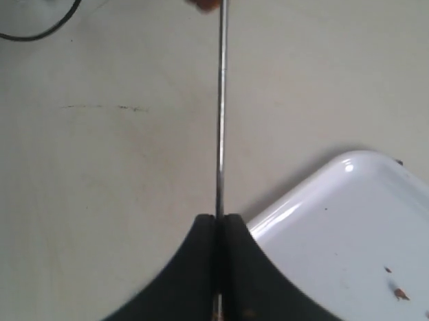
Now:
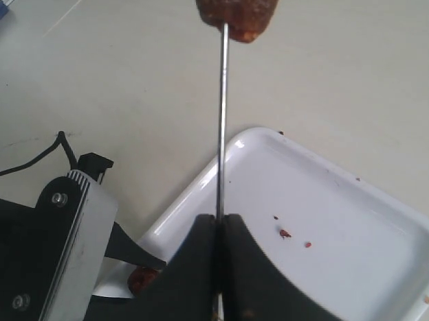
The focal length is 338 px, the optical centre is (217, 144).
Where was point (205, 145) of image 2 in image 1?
[297, 157]
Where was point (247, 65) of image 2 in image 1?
[357, 72]
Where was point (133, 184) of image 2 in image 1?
[205, 182]
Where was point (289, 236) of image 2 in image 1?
[407, 298]
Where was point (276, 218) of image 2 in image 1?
[388, 271]
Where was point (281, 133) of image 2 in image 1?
[400, 163]
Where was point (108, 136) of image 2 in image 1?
[179, 121]
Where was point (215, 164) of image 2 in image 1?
[311, 185]
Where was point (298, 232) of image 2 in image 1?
[419, 296]
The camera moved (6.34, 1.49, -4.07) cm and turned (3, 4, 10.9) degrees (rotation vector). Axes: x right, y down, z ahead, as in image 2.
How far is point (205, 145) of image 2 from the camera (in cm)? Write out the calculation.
Match in image 1: (297, 157)
Lens distortion: small
With the camera's turn undone = (297, 157) rotated by (-3, -4, -10.9) degrees = (275, 161)
Parallax in x = 275 - 205 = 70 px
Pixels from centre = 275 - 217 = 58 px
Depth = (focal length × move right - pixels from centre × move ahead) / parallax = (338 × 6.34 - 58 × (-4.07)) / 70 = (2142.92 - (-236.06)) / 70 = 2378.98 / 70 = 34.0 cm
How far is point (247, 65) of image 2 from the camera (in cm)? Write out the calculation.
Match in image 1: (357, 72)
Lens distortion: small
With the camera's turn undone = (357, 72) rotated by (-3, -4, -10.9) degrees = (315, 70)
Parallax in x = 315 - 247 = 68 px
Pixels from centre = 315 - 217 = 98 px
Depth = (focal length × move right - pixels from centre × move ahead) / parallax = (338 × 6.34 - 98 × (-4.07)) / 68 = (2142.92 - (-398.86)) / 68 = 2541.78 / 68 = 37.4 cm
